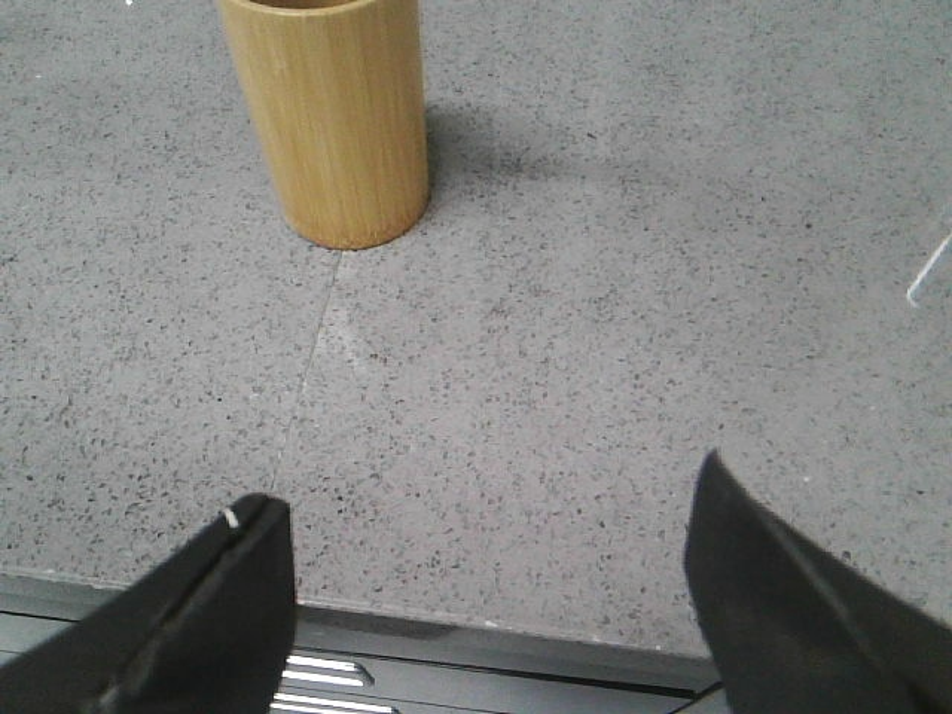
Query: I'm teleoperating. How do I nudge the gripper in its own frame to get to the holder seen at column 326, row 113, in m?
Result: left: 0.064 metres; up: 0.052 metres; forward: 0.217 metres
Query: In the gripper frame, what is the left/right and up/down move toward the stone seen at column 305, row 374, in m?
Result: left: 0.081 metres; down: 0.062 metres
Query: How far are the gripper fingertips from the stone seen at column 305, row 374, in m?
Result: around 0.234 metres
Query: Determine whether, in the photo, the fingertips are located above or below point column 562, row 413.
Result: below
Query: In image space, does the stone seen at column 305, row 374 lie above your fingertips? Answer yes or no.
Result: yes
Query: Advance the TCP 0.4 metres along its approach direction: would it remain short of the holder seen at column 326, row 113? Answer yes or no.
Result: no
